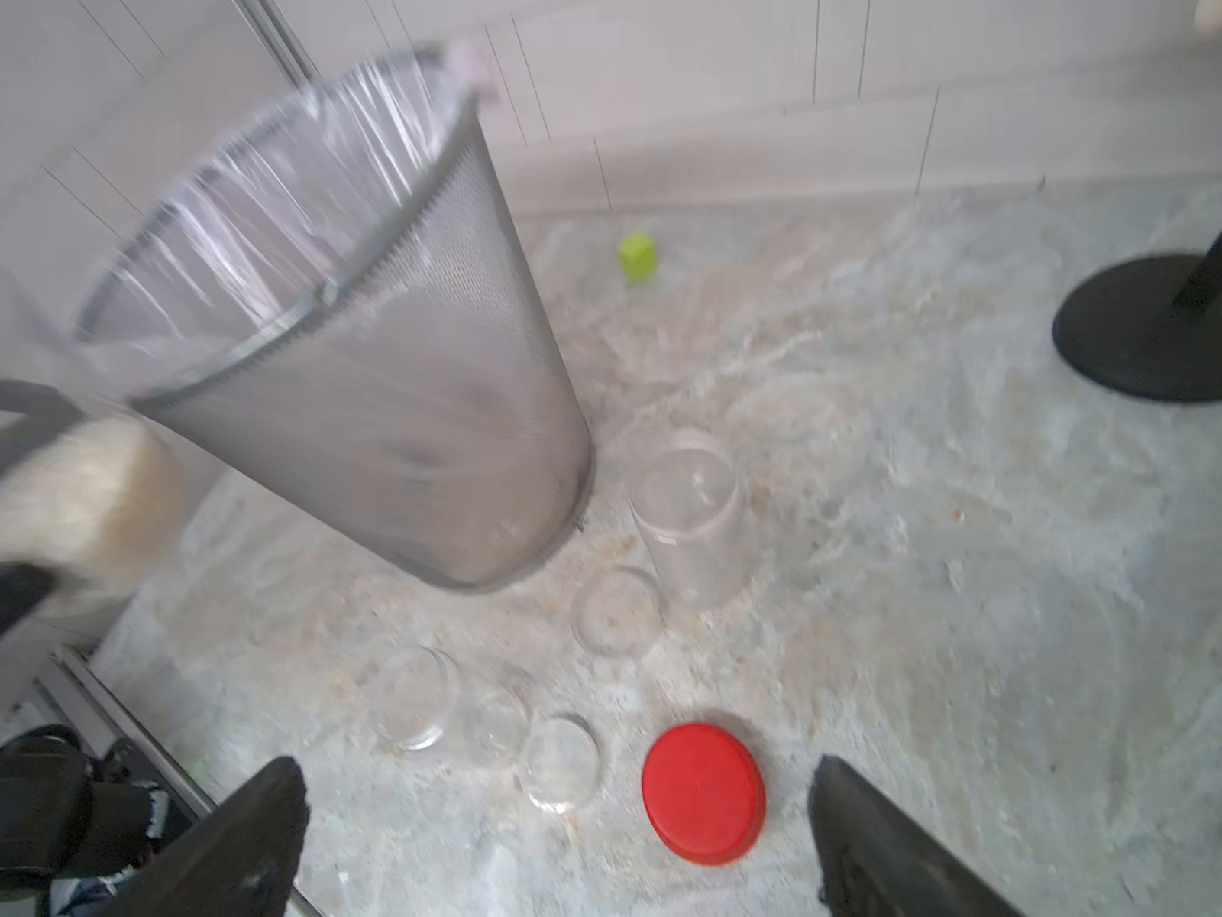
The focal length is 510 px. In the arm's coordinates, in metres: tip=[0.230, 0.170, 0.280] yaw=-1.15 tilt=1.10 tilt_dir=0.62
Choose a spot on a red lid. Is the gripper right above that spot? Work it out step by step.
Red lid: pixel (701, 775)
Going straight down, the gripper lands at: (712, 838)
Offset right in the image: about 0.000 m
Offset up in the image: about 0.029 m
Image right, in the arm's axes = (cos(yaw), sin(yaw)) = (cos(-1.15), sin(-1.15)) = (0.408, -0.913)
Image up, in the arm's axes = (-sin(yaw), cos(yaw)) = (0.913, 0.408)
Move = offset right * image right + offset up * image up = 0.000 * (0.408, -0.913) + 0.029 * (0.913, 0.408) = (0.026, 0.012) m
Goal = tip + move = (0.230, 0.170) + (0.026, 0.012) = (0.256, 0.182) m
Length of the move = sqrt(0.026^2 + 0.012^2) = 0.029 m
Lined up (within 0.02 m)? 0.029 >= 0.02, so no
